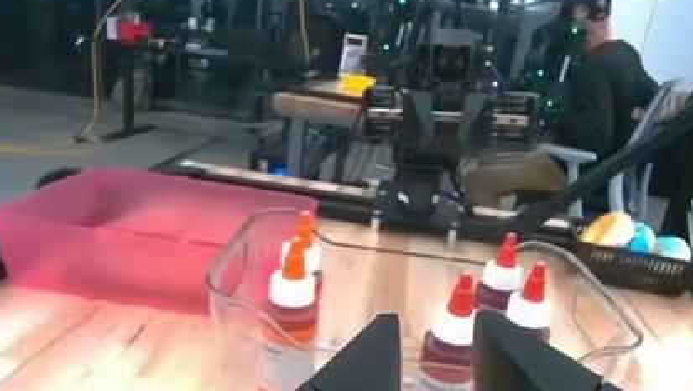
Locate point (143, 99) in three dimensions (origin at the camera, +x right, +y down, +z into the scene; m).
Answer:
(-1.786, -0.836, 5.073)

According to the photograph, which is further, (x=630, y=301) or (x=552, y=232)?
(x=552, y=232)

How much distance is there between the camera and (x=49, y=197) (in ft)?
1.808

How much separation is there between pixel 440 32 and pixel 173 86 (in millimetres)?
4768

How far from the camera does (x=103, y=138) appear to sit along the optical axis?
4496 mm

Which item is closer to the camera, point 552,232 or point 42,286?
point 42,286

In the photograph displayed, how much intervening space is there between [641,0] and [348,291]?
11.496 ft

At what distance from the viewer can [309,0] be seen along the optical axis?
14.225ft

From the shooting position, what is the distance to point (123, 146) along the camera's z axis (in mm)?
4355

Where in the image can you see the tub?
(408, 353)

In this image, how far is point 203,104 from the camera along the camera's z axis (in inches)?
197.27

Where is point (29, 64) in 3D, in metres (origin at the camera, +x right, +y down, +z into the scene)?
(-2.725, -1.116, 5.029)

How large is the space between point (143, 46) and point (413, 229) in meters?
4.459

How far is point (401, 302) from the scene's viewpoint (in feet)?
1.780

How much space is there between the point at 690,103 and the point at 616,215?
0.606ft

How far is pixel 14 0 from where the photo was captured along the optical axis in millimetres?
4874

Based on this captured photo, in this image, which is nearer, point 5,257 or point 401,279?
point 5,257

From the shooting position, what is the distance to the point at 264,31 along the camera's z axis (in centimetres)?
448.9
